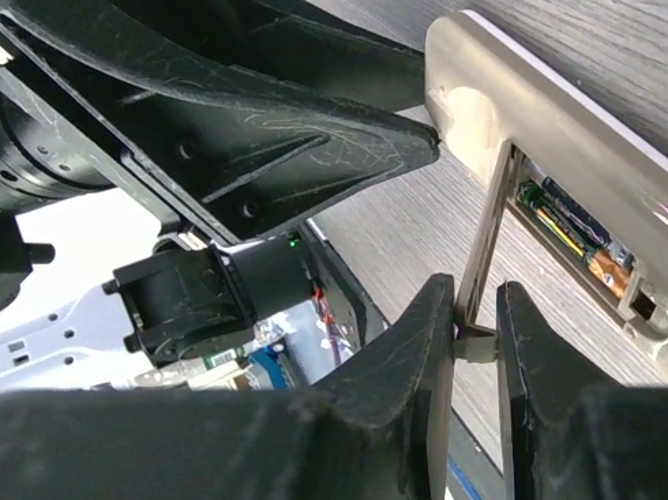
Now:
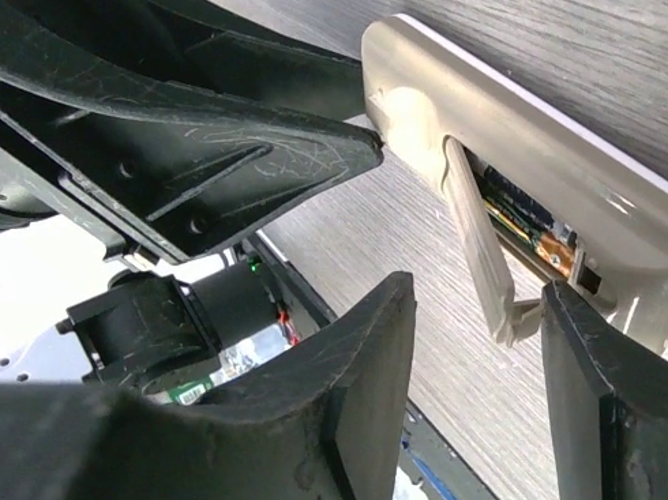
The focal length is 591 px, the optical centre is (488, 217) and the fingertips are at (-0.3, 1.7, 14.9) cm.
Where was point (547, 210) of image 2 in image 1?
[604, 228]
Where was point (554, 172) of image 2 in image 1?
[615, 190]
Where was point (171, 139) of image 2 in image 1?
[231, 123]
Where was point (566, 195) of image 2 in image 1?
[626, 215]
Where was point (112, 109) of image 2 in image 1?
[177, 92]
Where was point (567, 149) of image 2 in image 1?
[633, 168]
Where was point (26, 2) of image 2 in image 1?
out of view
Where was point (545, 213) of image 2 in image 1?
[603, 231]
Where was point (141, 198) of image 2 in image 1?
[197, 179]
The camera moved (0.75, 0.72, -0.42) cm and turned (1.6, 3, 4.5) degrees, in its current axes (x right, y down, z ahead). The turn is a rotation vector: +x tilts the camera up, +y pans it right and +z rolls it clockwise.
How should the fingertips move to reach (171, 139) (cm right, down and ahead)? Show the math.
Same point in image 1: (231, 123)
Lens distortion: small
Corrected for the turn = (231, 123) rotated by (-1.6, -3, -4.5) degrees = (188, 160)
Parallax in y = 160 - 139 = 21 px
Pixels from centre = 160 - 217 = -57 px
Depth = (focal length * move down - pixels from centre * move ahead) / parallax = (591 * 0.72 - (-57) * (-0.42)) / 21 = (425.52 - 23.94) / 21 = 401.58 / 21 = 19.1 cm
Right of the camera: about -10.4 cm
Down from the camera: about -2.5 cm
From the fingertips = (right, down, depth) - fingertips = (-10.4, -2.5, 19.1) - (-0.3, 1.7, 14.9) = (-10.1, -4.2, 4.2) cm
Between the fingers? no
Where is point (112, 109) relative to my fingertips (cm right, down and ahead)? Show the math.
Same point in image 1: (177, 92)
Lens distortion: small
Corrected for the turn = (177, 92) rotated by (-1.6, -3, -4.5) degrees = (130, 132)
Parallax in y = 132 - 109 = 23 px
Pixels from centre = 132 - 217 = -85 px
Depth = (focal length * move down - pixels from centre * move ahead) / parallax = (591 * 0.72 - (-85) * (-0.42)) / 23 = (425.52 - 35.7) / 23 = 389.82 / 23 = 16.9 cm
Right of the camera = (x - centre x) * depth / focal length = (112 - 488) * 16.9 / 591 = -10.8 cm
Down from the camera = (y - centre y) * depth / focal length = (109 - 217) * 16.9 / 591 = -3.1 cm
From the fingertips = (right, down, depth) - fingertips = (-10.8, -3.1, 16.9) - (-0.3, 1.7, 14.9) = (-10.5, -4.8, 2.0) cm
Between the fingers? no
